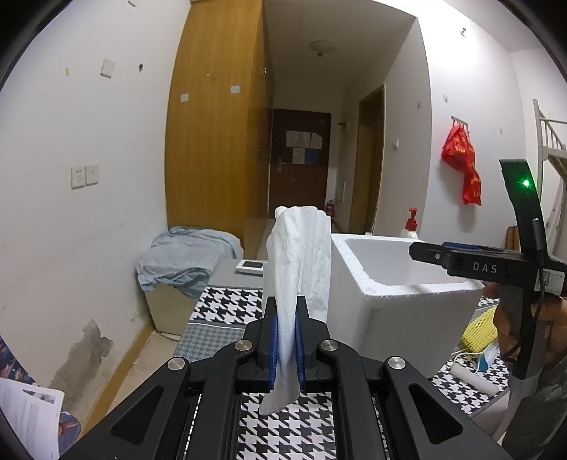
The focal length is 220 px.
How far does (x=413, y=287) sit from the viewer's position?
182mm

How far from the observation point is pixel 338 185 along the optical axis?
142.45 inches

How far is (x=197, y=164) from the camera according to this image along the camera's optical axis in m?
1.308

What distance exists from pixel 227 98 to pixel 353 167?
2.180 meters

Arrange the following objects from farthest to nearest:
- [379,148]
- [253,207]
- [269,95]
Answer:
[269,95] → [379,148] → [253,207]

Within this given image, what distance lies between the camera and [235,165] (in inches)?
52.00

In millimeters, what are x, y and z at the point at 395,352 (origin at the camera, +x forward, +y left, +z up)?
(199, -122, -118)

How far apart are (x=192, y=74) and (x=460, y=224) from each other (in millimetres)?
2336

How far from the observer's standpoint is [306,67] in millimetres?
2418

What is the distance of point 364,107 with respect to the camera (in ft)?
7.531

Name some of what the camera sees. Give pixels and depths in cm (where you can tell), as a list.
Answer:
- face mask (487, 354)
- white cloth (299, 255): 13.0 cm
- white foam box (400, 304): 17.5 cm

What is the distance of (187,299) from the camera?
3.481 ft

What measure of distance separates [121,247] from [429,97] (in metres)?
2.207

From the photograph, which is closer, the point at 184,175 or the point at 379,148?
the point at 184,175

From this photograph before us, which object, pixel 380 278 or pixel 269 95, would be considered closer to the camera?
pixel 380 278

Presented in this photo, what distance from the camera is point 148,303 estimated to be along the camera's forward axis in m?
1.090

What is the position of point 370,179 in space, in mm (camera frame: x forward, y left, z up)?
(2601, -1113, 873)

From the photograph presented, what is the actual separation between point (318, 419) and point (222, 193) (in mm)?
1392
